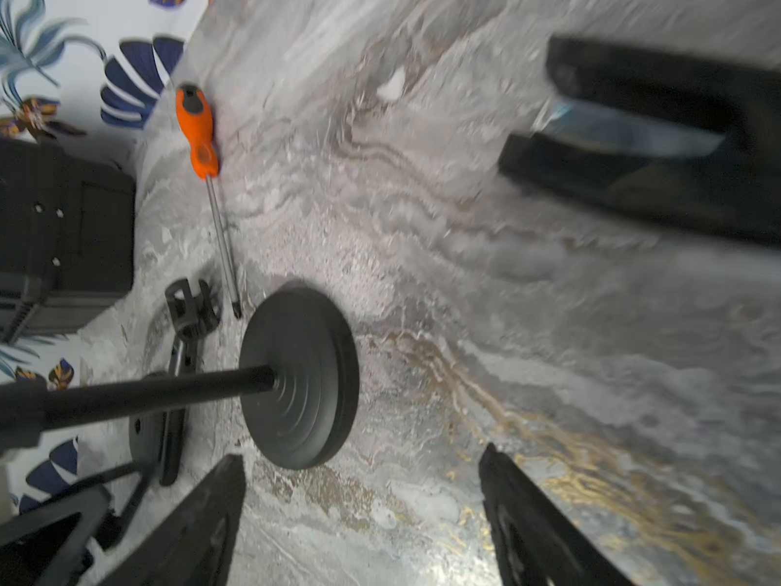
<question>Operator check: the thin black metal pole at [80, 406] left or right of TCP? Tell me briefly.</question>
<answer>The thin black metal pole? left.</answer>
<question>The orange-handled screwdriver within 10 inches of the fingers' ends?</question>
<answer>Nope.</answer>
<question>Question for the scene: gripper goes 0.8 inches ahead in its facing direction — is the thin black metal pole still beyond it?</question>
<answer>Yep.</answer>
